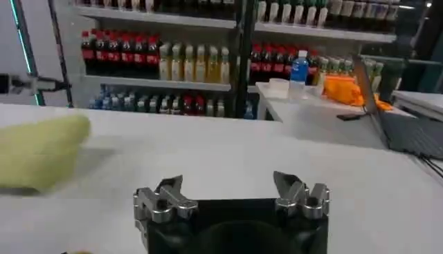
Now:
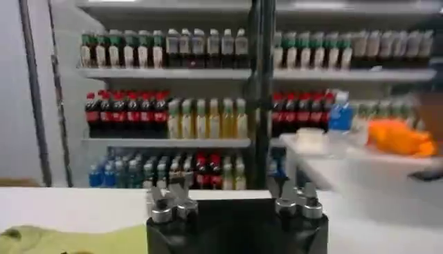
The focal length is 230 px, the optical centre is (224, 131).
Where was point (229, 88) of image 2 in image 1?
[216, 36]
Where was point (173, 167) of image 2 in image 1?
[163, 105]
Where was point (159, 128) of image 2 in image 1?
[151, 69]
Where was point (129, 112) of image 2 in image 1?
[123, 53]
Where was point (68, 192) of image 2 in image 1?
[93, 113]
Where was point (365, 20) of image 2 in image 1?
out of view
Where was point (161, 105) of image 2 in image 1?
[153, 48]
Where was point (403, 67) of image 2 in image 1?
[372, 28]
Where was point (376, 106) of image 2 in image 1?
[343, 62]
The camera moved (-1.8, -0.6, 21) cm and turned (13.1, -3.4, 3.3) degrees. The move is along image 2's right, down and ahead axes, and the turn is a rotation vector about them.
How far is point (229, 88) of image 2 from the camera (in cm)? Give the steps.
Match in image 1: (216, 36)
Lens distortion: small
With the camera's turn undone = (216, 36) rotated by (-13.1, 3.4, -3.3) degrees = (226, 93)
Parallax in y = 93 - 88 = 5 px, too small to triangulate
Depth by eye ≈ 150.9 cm
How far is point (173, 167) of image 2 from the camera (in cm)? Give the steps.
Match in image 1: (163, 105)
Lens distortion: small
With the camera's turn undone = (163, 105) rotated by (-13.1, 3.4, -3.3) degrees = (177, 161)
Parallax in y = 161 - 167 = -6 px, too small to triangulate
Depth by eye ≈ 122.9 cm
